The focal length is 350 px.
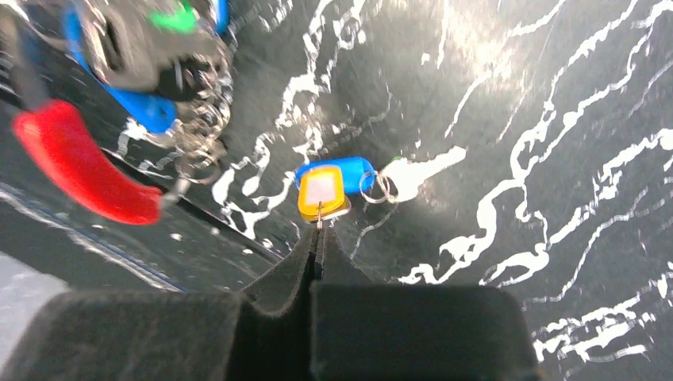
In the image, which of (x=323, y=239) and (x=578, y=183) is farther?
(x=578, y=183)

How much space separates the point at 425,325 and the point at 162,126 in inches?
4.98

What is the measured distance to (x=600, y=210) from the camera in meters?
0.207

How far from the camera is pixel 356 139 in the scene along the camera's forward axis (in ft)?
0.665

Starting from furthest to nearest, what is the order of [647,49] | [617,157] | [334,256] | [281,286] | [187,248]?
[187,248]
[617,157]
[647,49]
[334,256]
[281,286]

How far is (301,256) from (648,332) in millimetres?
275

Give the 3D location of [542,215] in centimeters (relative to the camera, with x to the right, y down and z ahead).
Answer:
(12.7, 1.3, 21.1)

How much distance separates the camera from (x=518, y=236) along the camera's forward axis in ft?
0.715

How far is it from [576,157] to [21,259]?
39.0cm

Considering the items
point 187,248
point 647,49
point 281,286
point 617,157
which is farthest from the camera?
point 187,248

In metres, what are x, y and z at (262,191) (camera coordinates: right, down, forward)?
(-0.048, -0.002, 0.221)

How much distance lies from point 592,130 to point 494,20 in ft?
0.273

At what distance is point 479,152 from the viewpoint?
7.85 inches

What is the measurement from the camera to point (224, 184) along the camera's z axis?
22.1cm

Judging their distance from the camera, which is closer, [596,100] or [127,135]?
[596,100]

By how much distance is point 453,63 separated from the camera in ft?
0.597

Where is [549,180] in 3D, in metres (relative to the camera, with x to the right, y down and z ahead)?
(0.126, -0.008, 0.202)

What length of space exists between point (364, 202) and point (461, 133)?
70 millimetres

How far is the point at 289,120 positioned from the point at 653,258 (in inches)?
9.62

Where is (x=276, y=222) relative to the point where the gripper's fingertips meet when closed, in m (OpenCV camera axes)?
(-0.032, 0.001, 0.079)

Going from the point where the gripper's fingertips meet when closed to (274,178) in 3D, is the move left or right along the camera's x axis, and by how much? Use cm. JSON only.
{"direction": "left", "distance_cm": 3.1}

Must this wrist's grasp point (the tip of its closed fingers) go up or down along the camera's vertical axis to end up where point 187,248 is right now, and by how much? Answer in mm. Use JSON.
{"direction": "down", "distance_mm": 21}

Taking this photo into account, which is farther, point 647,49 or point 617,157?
point 617,157

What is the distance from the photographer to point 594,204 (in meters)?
0.206

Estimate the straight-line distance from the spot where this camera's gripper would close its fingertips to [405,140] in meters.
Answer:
0.085

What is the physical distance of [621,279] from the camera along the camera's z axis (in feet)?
0.734

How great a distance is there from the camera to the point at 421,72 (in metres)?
0.185
